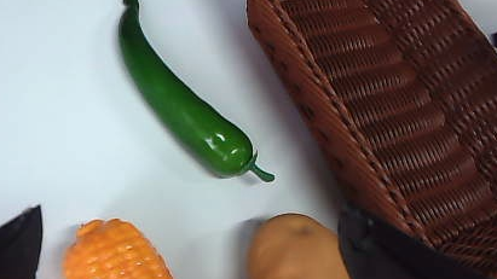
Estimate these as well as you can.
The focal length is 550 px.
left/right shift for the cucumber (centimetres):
1.0 to the left
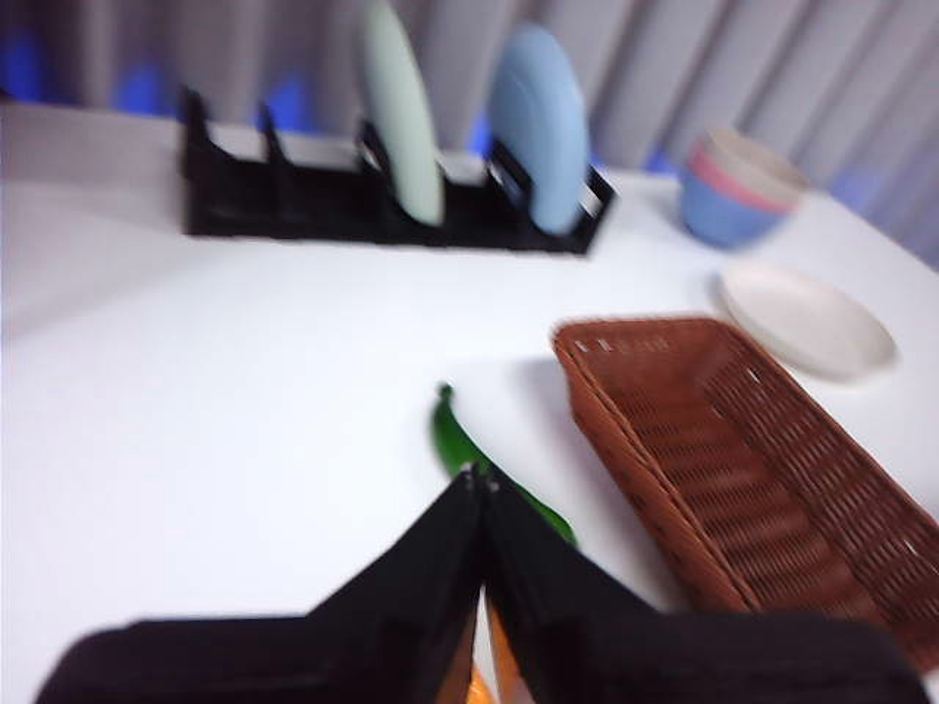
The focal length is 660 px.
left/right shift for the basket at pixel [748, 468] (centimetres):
20.0 to the right
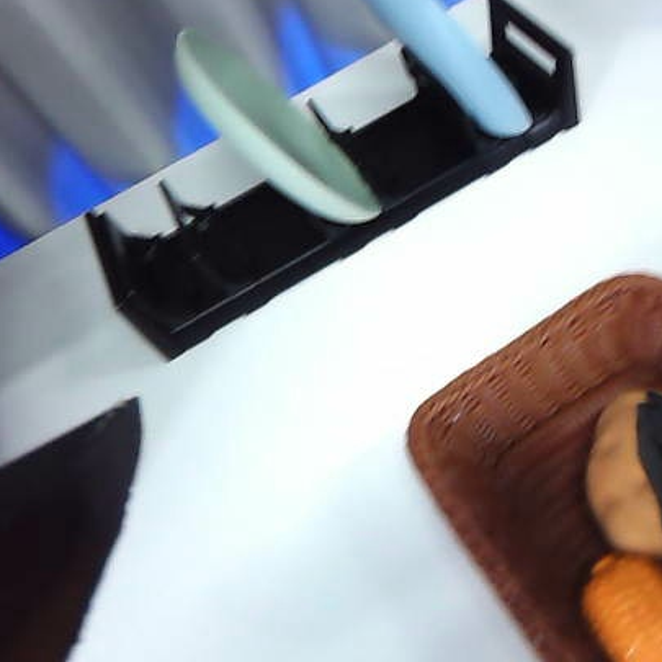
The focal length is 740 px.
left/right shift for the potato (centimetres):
12.2 to the right
